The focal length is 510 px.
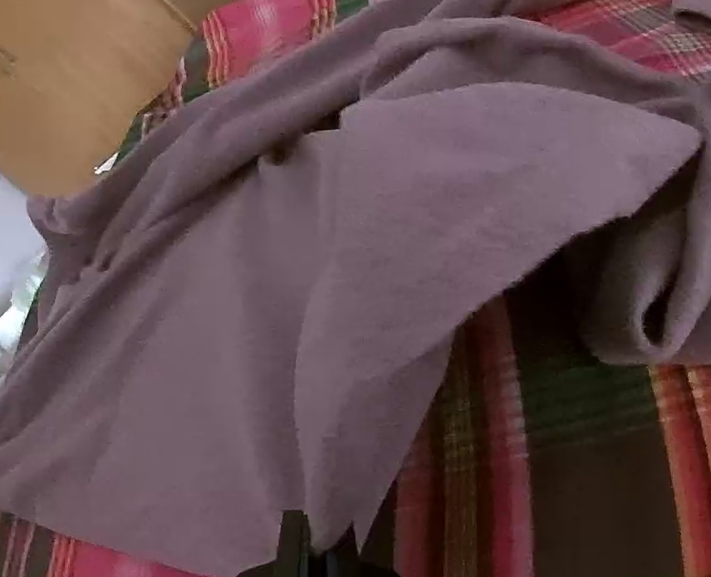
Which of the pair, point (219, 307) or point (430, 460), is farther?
point (219, 307)

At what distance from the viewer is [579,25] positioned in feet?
0.742

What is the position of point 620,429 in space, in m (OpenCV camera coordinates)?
(0.066, 0.032, 0.111)

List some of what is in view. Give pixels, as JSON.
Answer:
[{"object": "purple garment", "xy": [323, 273]}]

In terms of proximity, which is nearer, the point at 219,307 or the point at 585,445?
the point at 585,445

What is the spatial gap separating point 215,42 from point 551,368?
58.2 centimetres

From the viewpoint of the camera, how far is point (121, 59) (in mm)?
948

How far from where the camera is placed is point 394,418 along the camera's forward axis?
0.116 metres

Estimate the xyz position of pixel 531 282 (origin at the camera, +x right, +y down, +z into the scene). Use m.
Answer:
(0.055, -0.003, 0.153)

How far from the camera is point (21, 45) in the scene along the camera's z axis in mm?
885

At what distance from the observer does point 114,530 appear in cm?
18.8

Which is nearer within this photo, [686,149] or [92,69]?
[686,149]

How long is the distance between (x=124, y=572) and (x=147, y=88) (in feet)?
3.527

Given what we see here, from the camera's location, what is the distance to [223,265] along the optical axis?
23.8 cm

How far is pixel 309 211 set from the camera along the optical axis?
0.230 m

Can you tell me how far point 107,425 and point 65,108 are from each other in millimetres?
1131

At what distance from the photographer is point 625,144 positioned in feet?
0.352

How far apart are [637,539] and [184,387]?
0.181 m
